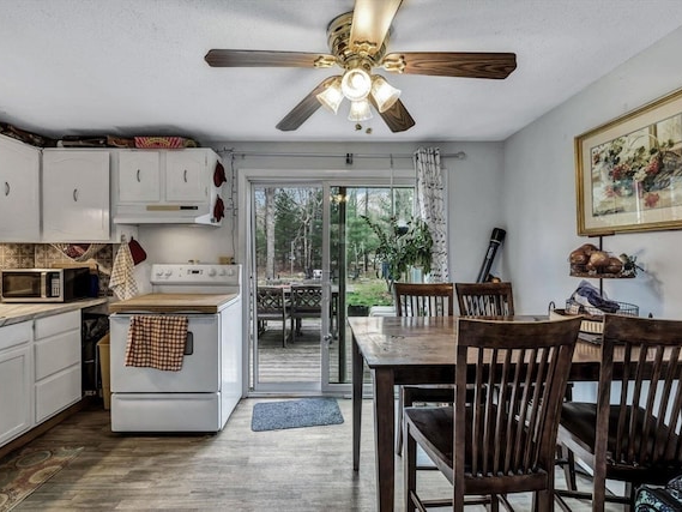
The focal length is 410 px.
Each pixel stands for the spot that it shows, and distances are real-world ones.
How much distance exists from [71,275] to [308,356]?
2081 millimetres

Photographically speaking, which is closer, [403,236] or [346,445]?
[346,445]

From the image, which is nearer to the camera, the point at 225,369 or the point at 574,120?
the point at 574,120

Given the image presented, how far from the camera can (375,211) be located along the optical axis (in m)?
3.83

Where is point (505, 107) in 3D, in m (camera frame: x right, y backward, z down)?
(1.14, -2.83, -1.03)

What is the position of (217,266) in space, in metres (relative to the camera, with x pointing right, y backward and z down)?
(-1.06, -3.58, 0.09)

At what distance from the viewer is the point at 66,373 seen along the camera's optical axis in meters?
3.14

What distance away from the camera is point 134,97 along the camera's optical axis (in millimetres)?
2663

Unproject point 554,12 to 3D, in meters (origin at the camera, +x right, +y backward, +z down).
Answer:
(0.90, -1.70, -1.02)

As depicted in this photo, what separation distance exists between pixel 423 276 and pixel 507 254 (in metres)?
0.76

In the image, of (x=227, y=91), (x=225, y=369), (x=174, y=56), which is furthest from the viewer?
(x=225, y=369)

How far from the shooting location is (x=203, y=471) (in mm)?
2502

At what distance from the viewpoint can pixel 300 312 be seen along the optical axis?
386 cm

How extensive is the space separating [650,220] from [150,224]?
142 inches

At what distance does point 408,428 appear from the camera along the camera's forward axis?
1.78 metres

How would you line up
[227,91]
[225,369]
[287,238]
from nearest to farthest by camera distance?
[227,91] < [225,369] < [287,238]

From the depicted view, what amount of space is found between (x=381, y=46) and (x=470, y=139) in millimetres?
2286

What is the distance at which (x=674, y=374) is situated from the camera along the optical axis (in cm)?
134

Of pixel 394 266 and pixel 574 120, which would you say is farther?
pixel 394 266

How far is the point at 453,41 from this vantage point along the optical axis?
1.96 metres

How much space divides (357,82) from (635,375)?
1.45m

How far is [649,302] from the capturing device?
1.99m

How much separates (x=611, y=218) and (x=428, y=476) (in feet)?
5.94
